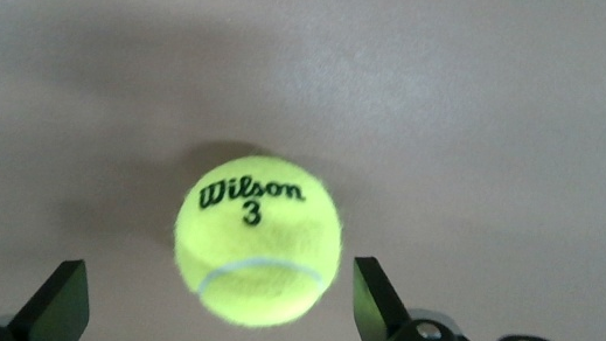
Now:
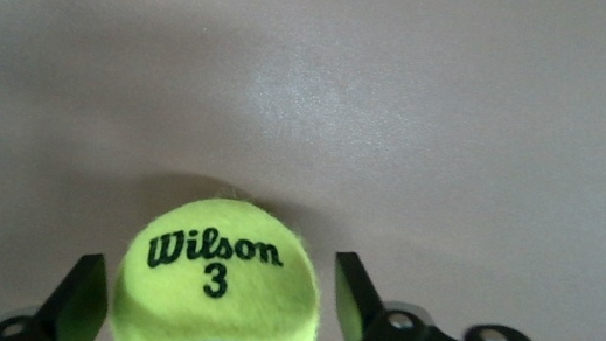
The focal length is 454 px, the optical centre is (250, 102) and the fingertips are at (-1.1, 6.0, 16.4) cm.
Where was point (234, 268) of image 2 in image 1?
[266, 203]
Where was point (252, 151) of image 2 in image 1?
[279, 117]
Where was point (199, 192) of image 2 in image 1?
[237, 153]
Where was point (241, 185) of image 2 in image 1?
[271, 146]
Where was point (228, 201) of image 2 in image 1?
[259, 156]
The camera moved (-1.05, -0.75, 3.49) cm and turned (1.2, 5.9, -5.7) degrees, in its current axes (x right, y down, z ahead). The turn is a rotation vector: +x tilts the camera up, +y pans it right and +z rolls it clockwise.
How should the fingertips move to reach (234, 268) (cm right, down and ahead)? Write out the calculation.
Same point in image 1: (266, 203)
Lens distortion: small
Without the rotation = (266, 203) rotated by (-1.2, -5.9, 5.7) degrees = (209, 212)
Shift in y = 212 - 268 = -56 px
Pixels from centre = 212 - 102 = 110 px
Depth = (focal length · move down - pixels from centre · move ahead) / shift = (454 · (-0.75) - 110 · 3.49) / (-56) = (-340.5 - 383.9) / (-56) = -724.4 / (-56) = 12.9 cm
Right of the camera = (x - centre x) · depth / focal length = (234 - 250) · 12.9 / 454 = -0.5 cm
Down from the camera = (y - centre y) · depth / focal length = (268 - 102) · 12.9 / 454 = 4.7 cm
From the fingertips = (right, down, depth) - fingertips = (-0.5, 4.7, 12.9) - (-1.1, 6.0, 16.4) = (0.6, -1.3, -3.5) cm
If I closed now, would that point be between the fingertips? maybe
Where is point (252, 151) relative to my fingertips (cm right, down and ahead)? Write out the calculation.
Same point in image 1: (279, 117)
Lens distortion: small
Without the rotation = (279, 117) rotated by (-1.2, -5.9, 5.7) degrees = (230, 127)
Shift in y = 127 - 151 = -24 px
Pixels from centre = 127 - 102 = 25 px
Depth = (focal length · move down - pixels from centre · move ahead) / shift = (454 · (-0.75) - 25 · 3.49) / (-24) = (-340.5 - 87.25) / (-24) = -427.75 / (-24) = 17.8 cm
Right of the camera = (x - centre x) · depth / focal length = (252 - 250) · 17.8 / 454 = 0.1 cm
Down from the camera = (y - centre y) · depth / focal length = (151 - 102) · 17.8 / 454 = 1.9 cm
From the fingertips = (right, down, depth) - fingertips = (0.1, 1.9, 17.8) - (-1.1, 6.0, 16.4) = (1.2, -4.1, 1.4) cm
If I closed now, would that point be between the fingertips? no
